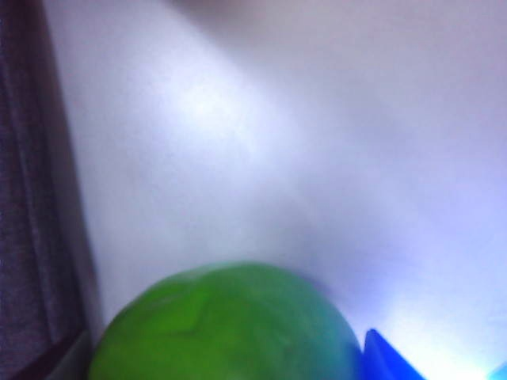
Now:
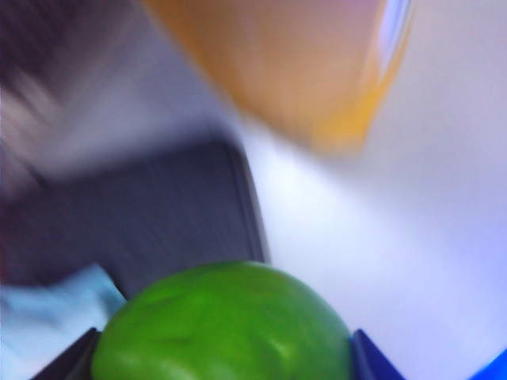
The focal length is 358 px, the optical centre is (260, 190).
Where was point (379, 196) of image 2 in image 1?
[309, 54]
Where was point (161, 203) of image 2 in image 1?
out of view
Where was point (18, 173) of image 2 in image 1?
out of view
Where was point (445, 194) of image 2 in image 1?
[443, 53]
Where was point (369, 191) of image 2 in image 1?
[290, 43]
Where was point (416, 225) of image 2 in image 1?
[377, 118]
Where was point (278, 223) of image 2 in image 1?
[98, 107]
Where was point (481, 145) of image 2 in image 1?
out of view
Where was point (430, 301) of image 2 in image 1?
[387, 268]
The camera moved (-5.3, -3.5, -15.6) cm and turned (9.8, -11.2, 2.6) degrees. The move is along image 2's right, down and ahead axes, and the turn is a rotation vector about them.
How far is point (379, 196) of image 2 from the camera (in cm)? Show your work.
Same point in image 1: (309, 54)
Lens distortion: small
With the camera's turn undone = (309, 54) rotated by (-9.8, 11.2, -2.6) degrees = (374, 113)
Parallax in y = 113 − 196 = -83 px
Pixels from centre = 113 − 190 = -77 px
Depth = (focal length × move down − pixels from centre × move ahead) ÷ parallax = (358 × (-3.5) − (-77) × (-15.6)) ÷ (-83) = (-1253 − 1201.2) ÷ (-83) = -2454.2 ÷ (-83) = 29.6 cm
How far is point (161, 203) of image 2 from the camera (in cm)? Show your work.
Same point in image 1: out of view, so can't triangulate
Depth ≈ 32.8 cm
